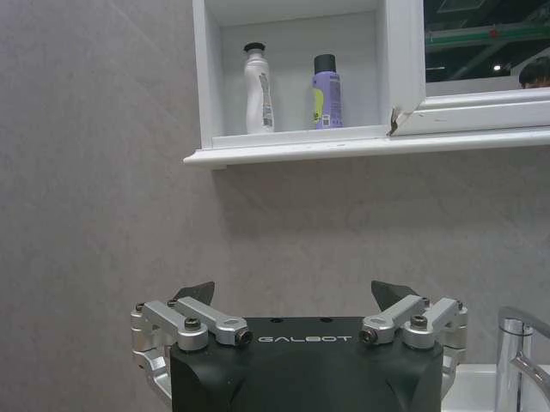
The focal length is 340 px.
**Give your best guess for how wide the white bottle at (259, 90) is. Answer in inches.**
My estimate is 1.1 inches.

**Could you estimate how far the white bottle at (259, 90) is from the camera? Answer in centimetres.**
Somewhere near 40.4 centimetres.

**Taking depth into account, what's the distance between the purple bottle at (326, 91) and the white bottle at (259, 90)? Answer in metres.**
Just about 0.080 metres.

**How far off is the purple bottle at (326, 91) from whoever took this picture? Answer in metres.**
Roughly 0.401 metres.

